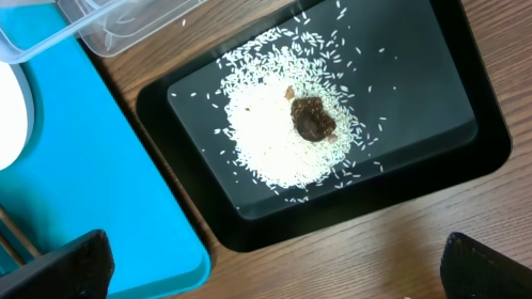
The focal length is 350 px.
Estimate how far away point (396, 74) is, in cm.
29.4
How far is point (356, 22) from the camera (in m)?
0.285
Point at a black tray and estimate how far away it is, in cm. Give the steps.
Position in the image: (442, 146)
Edge pixels: (191, 197), (473, 42)
Size in pixels = √((473 − 191)² + (197 − 42)²) = 322 px
Physical size ≈ 28.5 cm
Distance from the camera = focal length × physical size ÷ size in pixels = 350 × 28.5 ÷ 322 = 31.0 cm
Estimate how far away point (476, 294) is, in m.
0.079
